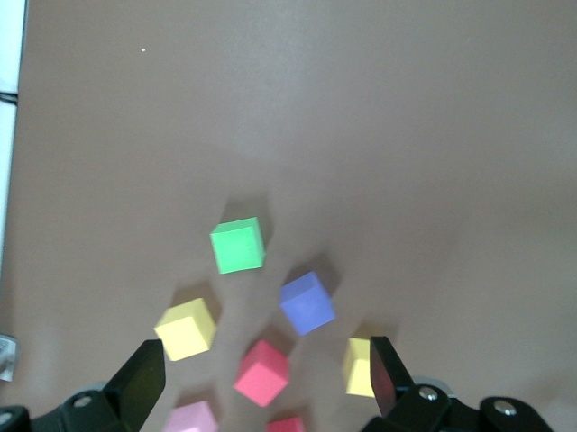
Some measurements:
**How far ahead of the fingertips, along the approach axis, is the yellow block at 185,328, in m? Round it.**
0.34 m.

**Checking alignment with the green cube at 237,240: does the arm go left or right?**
Left.

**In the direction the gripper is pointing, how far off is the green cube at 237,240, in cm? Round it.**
32 cm.

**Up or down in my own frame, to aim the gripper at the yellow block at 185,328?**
Down.

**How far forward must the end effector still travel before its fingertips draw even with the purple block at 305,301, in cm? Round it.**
33 cm.

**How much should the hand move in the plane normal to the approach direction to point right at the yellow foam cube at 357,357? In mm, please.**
Right: 117 mm, down: 197 mm.

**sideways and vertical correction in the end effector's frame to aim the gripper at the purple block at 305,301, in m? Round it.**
Right: 0.04 m, down: 0.10 m.

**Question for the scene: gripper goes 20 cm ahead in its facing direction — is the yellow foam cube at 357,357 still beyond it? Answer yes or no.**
Yes.

